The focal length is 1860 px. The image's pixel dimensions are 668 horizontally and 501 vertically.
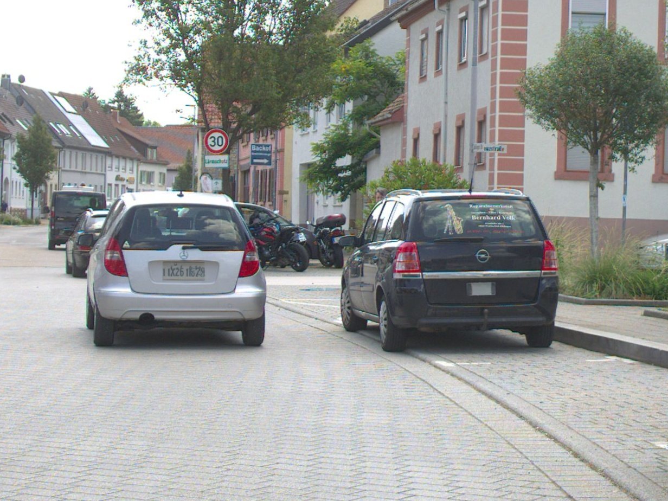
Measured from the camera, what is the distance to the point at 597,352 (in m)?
18.1

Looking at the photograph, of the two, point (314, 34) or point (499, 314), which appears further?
point (314, 34)

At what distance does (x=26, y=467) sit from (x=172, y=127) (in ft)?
110

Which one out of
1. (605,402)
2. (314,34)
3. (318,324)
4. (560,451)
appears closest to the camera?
(560,451)

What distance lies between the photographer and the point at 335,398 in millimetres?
14511

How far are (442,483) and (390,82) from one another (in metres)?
52.9

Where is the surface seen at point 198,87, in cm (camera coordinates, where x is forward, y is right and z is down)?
(4487, -328, -391)

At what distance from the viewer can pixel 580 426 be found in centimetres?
1240

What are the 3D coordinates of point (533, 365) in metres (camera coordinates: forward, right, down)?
(16.76, 1.80, 1.03)

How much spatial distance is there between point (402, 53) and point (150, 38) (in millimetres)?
21892

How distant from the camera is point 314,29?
4437cm

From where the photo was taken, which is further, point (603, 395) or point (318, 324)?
point (318, 324)

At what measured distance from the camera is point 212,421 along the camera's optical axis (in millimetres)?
12753

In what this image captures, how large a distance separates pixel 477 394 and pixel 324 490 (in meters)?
4.74

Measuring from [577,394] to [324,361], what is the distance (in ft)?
12.8

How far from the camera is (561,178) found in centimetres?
4205

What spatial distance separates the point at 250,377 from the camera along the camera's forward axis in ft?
52.0

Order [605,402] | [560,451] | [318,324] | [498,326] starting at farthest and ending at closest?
[318,324]
[498,326]
[605,402]
[560,451]

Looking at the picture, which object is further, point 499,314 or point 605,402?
point 499,314

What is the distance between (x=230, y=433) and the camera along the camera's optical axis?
12112 mm

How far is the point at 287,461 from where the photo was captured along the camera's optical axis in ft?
35.4

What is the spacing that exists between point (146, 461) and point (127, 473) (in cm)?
43

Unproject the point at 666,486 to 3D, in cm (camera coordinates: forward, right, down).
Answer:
(967, 173, 122)
